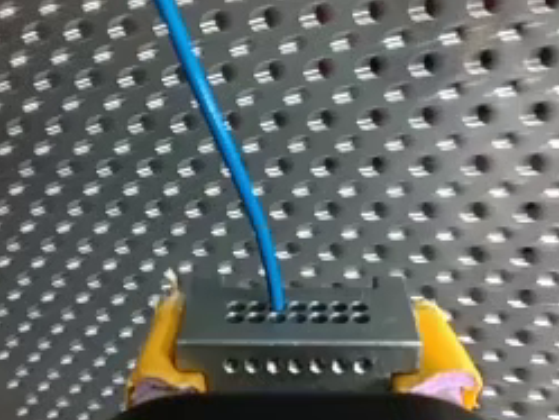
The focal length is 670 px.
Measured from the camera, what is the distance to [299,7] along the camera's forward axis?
25.4cm

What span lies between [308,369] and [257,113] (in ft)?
0.579

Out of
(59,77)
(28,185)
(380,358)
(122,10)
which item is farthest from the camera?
(28,185)

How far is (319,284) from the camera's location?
1.004ft

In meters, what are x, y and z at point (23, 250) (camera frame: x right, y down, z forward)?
(-0.128, 0.020, 0.341)

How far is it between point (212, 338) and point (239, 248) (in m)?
0.196

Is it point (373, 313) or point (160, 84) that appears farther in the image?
point (160, 84)

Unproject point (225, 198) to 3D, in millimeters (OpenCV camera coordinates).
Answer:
(-24, -5, 299)

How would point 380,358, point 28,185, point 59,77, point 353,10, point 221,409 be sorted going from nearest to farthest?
point 221,409 → point 380,358 → point 353,10 → point 59,77 → point 28,185

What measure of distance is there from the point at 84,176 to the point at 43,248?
0.167 feet

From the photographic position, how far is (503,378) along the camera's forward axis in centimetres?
30.4

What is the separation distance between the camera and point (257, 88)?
27.3 centimetres

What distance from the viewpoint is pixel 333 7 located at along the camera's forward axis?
251mm

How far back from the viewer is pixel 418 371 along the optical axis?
0.114 metres

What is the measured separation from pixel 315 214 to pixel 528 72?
10.2cm

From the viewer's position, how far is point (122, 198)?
0.313 metres

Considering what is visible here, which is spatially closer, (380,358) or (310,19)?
(380,358)

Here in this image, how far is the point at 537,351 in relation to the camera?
29.3 cm

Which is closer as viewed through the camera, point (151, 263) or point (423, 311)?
point (423, 311)

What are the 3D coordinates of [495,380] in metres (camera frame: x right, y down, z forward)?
(0.098, 0.078, 0.305)

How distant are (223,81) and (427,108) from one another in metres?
0.082

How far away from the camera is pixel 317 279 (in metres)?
0.305

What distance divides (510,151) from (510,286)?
0.060 m
